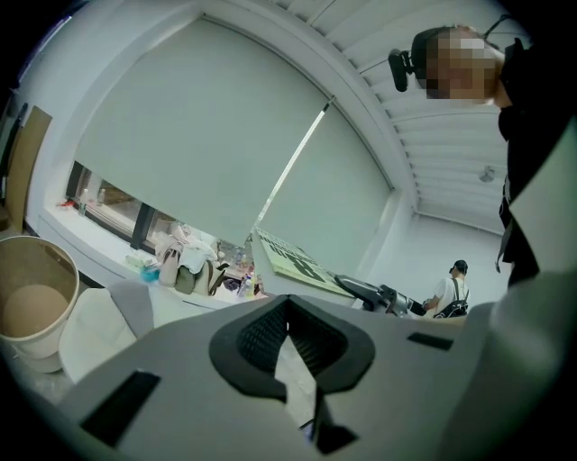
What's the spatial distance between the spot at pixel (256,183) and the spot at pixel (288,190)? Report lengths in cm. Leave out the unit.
28.9
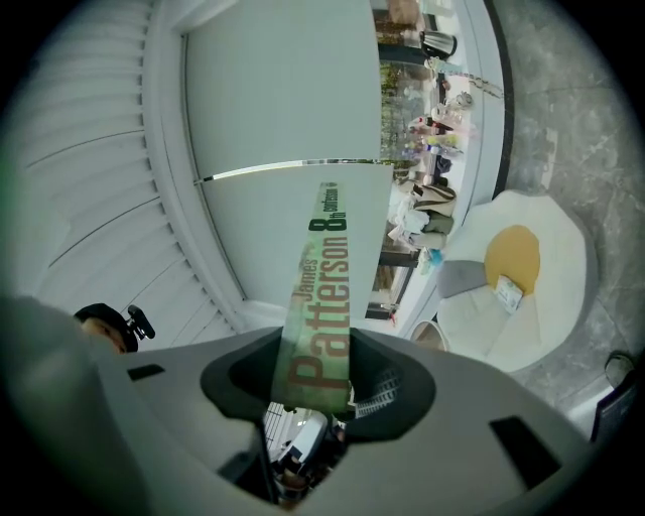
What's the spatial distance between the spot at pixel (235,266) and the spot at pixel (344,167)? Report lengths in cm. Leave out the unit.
173.9
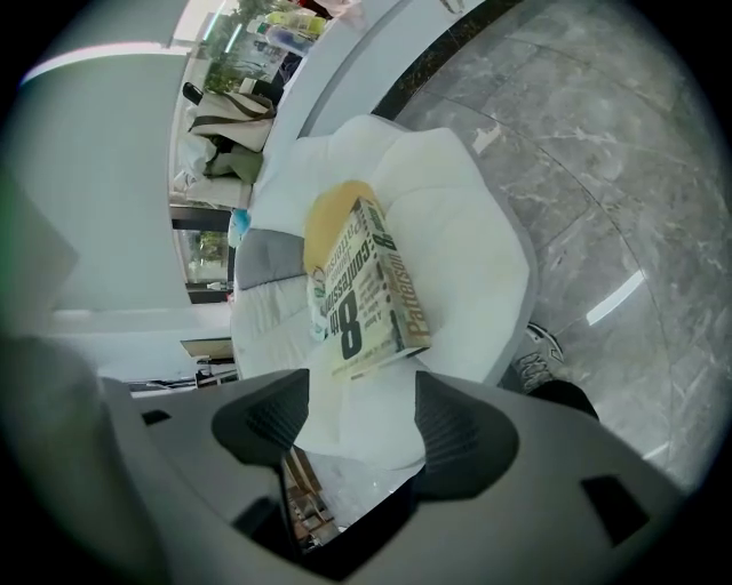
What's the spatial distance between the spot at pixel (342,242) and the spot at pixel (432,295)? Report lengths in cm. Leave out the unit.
18.5
